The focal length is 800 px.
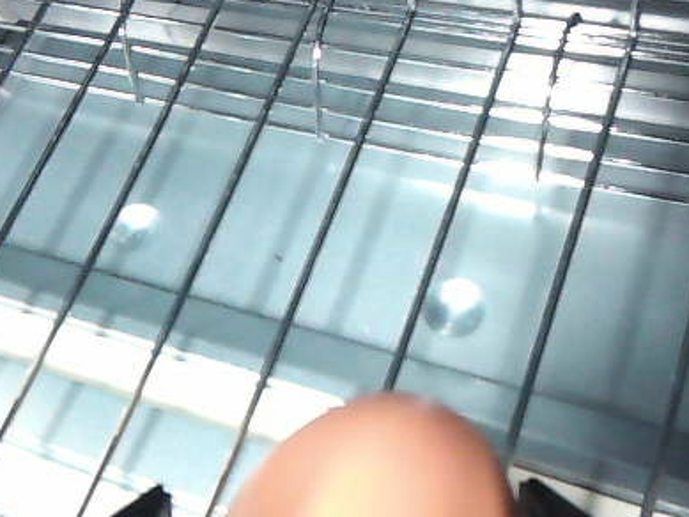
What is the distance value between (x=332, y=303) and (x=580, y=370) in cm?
6.7

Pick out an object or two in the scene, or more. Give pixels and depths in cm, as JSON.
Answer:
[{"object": "rack", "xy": [325, 231], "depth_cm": 22.1}]

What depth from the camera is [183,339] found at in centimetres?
20.0

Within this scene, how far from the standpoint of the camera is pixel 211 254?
0.765ft

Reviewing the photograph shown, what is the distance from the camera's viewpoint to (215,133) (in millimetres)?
255

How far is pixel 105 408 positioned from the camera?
210 millimetres

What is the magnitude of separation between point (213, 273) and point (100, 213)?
0.047 meters

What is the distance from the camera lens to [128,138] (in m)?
0.261

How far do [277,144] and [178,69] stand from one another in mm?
44

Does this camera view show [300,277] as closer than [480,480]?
No

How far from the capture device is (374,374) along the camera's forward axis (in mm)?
192

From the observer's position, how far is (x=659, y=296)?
0.649 ft

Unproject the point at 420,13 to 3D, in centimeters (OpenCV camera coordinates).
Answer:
(2.2, -6.9, 23.2)

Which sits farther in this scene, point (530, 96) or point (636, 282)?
point (530, 96)

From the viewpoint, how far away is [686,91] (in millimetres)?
214

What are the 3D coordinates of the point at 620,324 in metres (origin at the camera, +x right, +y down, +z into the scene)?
(0.068, 0.016, 0.196)

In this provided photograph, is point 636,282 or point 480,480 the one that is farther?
point 636,282

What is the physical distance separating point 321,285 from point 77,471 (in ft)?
0.266
